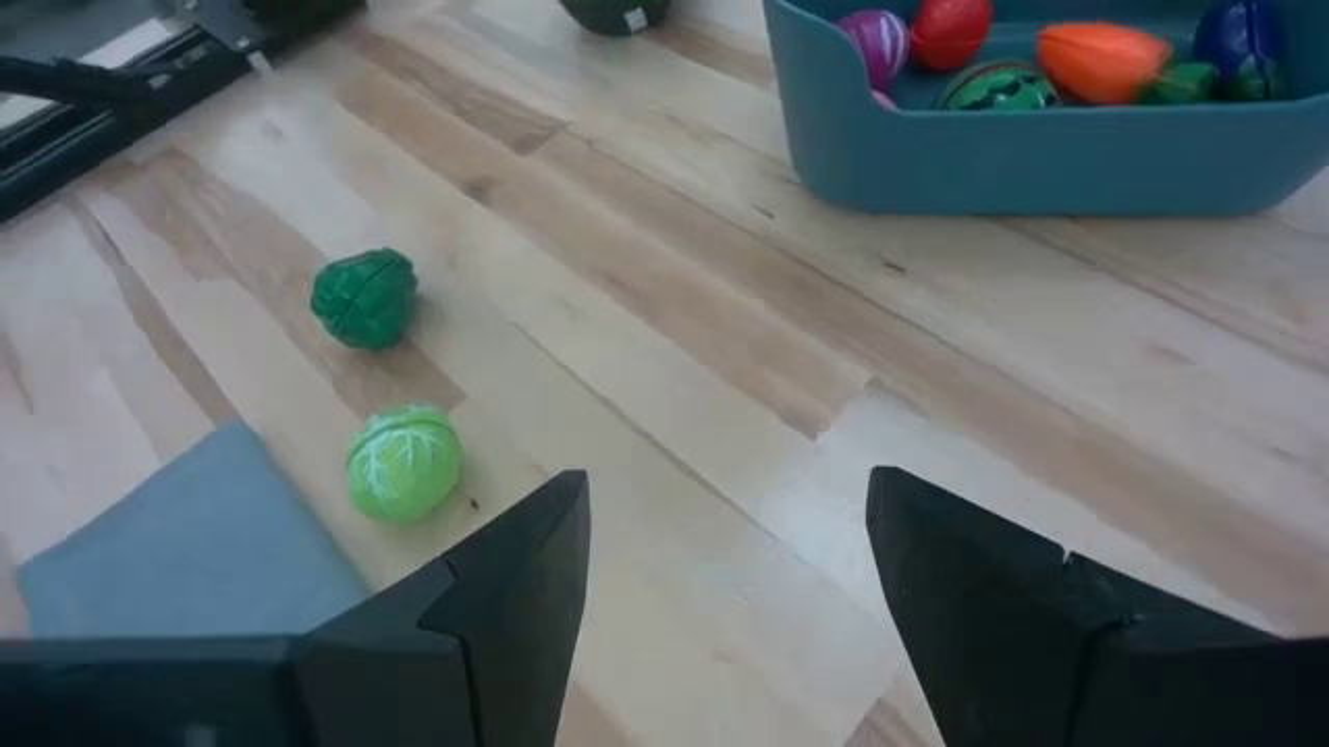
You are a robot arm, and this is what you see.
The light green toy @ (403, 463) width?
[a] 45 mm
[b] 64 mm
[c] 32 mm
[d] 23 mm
a
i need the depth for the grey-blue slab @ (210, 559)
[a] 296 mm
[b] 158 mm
a
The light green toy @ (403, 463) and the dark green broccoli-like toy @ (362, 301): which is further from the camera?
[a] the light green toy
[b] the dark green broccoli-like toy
b
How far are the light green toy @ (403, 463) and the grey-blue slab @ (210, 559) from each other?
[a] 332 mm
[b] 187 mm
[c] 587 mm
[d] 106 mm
d
